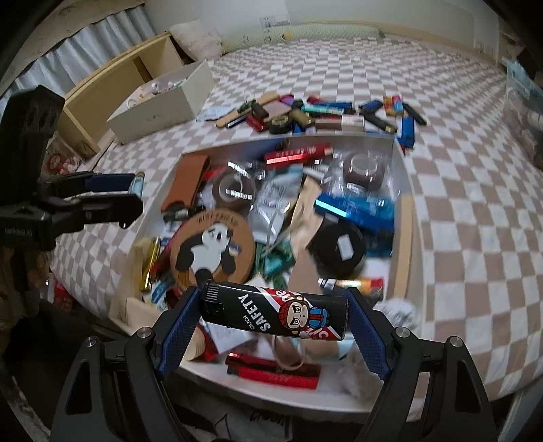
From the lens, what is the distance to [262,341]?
0.169 metres

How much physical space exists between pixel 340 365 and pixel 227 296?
4.87 inches

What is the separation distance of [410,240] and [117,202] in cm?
22.5

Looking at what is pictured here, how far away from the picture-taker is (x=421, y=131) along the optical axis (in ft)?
0.887

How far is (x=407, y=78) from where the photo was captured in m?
0.377

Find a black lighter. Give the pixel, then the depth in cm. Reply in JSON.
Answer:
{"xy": [288, 316], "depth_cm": 10.0}

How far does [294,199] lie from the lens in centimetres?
22.0

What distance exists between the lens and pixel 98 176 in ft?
0.492

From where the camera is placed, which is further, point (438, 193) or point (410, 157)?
point (410, 157)

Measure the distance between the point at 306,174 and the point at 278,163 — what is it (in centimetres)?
3.3

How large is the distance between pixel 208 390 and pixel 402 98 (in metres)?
0.621

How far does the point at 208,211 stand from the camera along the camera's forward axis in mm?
224

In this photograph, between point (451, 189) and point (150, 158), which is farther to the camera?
point (150, 158)

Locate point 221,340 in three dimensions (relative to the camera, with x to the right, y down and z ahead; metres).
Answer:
(-0.046, 0.095, 0.167)

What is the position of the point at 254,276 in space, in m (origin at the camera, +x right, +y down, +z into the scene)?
(-0.018, 0.040, 0.193)

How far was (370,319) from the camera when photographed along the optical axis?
0.082 m

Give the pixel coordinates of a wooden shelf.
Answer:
(112,78)

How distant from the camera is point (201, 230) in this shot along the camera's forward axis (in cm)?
21.7

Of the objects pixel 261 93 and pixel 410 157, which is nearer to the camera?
pixel 410 157
